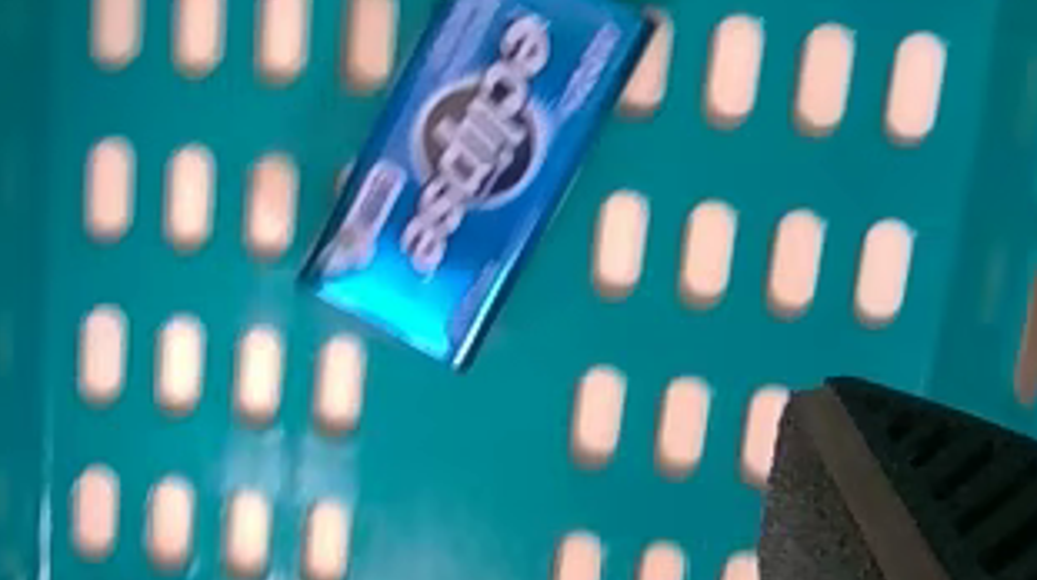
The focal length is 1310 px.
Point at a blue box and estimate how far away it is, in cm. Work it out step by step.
Location: (515, 71)
Edge pixels: (386, 104), (563, 198)
Size in the image = sqrt((563 - 386)^2 + (198 - 104)^2) = 200 px
True size: about 3.8 cm
Distance from the camera = focal length * true size / size in the image = 1310 * 3.8 / 200 = 24.9 cm
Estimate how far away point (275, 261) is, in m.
0.280
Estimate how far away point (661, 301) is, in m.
0.273
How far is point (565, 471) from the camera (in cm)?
28.3
